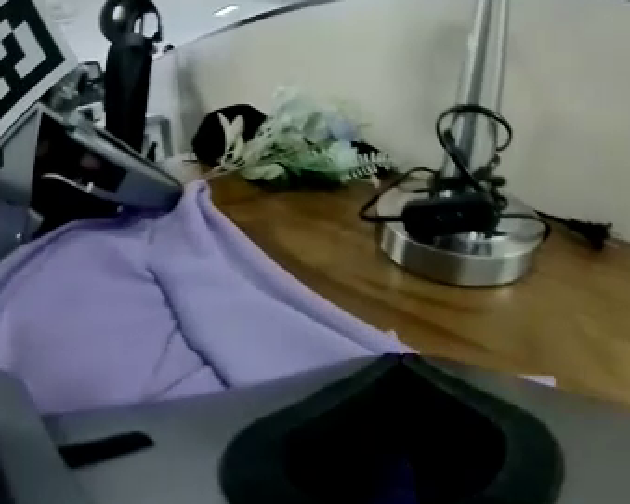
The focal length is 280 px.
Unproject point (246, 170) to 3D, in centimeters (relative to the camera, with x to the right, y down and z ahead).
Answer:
(-8.7, -9.8, 34.6)

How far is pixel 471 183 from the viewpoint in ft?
0.567

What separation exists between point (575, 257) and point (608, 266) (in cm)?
3.3

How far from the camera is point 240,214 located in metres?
0.303

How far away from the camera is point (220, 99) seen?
0.724 m

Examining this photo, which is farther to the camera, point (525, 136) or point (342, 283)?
point (525, 136)

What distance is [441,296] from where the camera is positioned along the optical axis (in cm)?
17.4

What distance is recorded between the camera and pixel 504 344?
5.21 inches

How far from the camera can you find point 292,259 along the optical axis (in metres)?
0.228

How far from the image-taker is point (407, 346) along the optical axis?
14.7cm

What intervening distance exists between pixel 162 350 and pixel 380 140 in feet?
1.175

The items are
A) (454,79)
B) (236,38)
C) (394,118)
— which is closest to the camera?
(454,79)

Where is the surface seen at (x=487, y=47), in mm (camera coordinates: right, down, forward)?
(108, -140, 134)

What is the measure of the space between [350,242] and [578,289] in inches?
7.56

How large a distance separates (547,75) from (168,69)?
1.320 metres

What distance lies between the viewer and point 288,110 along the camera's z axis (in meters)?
0.303

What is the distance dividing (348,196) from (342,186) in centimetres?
3.0

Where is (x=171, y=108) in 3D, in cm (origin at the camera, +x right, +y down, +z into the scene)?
(-62.6, -56.5, 109.2)

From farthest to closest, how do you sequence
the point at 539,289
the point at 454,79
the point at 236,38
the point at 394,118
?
the point at 236,38 → the point at 394,118 → the point at 454,79 → the point at 539,289

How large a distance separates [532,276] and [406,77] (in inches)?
11.48

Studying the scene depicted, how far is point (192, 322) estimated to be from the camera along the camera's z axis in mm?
170

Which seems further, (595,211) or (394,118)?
(394,118)

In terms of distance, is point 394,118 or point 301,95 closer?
point 301,95
